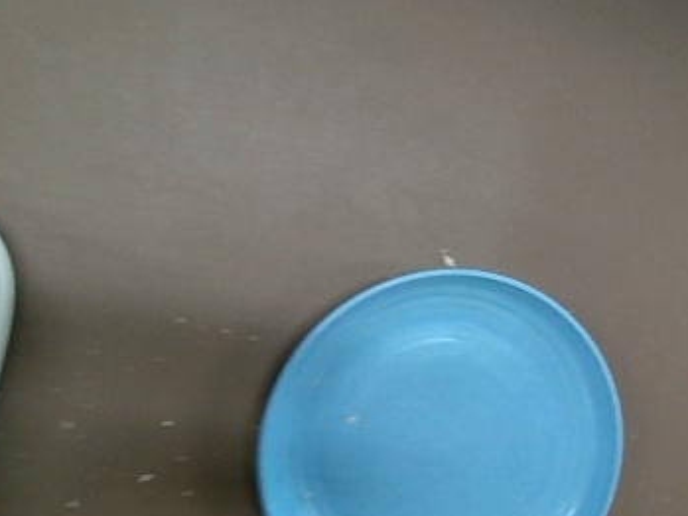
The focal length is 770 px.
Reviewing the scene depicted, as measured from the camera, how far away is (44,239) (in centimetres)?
38.9

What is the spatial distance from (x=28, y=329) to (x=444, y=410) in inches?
8.52

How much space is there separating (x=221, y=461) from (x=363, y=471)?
0.075m

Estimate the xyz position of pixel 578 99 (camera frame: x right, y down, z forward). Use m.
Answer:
(0.134, -0.090, 0.426)

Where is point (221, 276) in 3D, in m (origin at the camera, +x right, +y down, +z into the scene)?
(-0.062, 0.010, 0.402)

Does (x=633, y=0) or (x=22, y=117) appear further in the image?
(x=633, y=0)

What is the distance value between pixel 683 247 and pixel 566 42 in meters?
0.140

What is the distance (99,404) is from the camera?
1.301ft

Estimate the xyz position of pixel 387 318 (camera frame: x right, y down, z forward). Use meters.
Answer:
(0.023, 0.032, 0.401)

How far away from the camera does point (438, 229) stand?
41.8 centimetres

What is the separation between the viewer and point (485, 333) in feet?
1.357

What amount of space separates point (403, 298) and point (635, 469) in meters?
0.187

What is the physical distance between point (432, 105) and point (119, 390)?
221mm

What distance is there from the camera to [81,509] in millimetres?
397

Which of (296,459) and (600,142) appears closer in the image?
(296,459)

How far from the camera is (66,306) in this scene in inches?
15.43

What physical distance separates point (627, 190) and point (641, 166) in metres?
0.016

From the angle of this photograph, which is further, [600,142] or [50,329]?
[600,142]

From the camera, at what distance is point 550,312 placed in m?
0.403

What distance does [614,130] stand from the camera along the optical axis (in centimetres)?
43.0

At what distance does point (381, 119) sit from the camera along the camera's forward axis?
0.410 m
